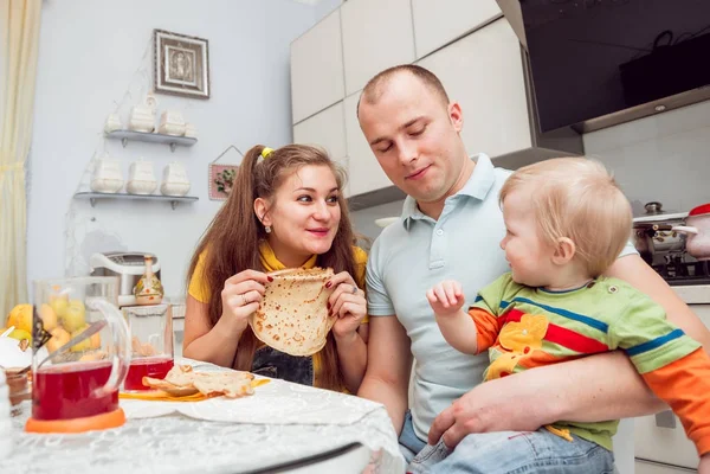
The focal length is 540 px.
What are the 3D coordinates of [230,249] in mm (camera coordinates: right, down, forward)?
(-361, 36, 1562)

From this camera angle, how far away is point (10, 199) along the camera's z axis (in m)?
2.79

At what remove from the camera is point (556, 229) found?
950mm

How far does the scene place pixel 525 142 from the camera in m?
2.28

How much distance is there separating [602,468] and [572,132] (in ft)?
5.78

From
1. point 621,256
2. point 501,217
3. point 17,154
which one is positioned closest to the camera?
point 621,256

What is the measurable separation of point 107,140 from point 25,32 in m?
0.68

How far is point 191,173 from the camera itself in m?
3.49

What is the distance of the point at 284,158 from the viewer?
158cm

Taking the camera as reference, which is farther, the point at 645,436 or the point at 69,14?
the point at 69,14

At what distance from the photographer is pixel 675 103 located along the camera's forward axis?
6.84 ft

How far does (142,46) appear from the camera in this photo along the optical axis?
3.36 metres

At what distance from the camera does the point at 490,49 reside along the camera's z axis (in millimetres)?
2422

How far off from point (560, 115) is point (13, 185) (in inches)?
106

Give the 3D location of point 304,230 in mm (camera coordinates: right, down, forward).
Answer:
(-137, -18, 1469)

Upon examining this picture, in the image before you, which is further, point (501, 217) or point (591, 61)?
point (591, 61)

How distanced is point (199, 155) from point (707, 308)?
2945mm

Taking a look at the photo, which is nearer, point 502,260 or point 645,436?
point 502,260

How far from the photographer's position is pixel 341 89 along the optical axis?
337 centimetres

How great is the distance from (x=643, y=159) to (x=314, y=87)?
82.8 inches

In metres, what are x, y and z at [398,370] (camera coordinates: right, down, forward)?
(0.11, 0.33, 1.35)

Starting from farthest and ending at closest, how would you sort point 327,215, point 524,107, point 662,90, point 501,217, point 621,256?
point 524,107 > point 662,90 > point 327,215 > point 501,217 > point 621,256

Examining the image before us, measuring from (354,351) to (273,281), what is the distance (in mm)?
299
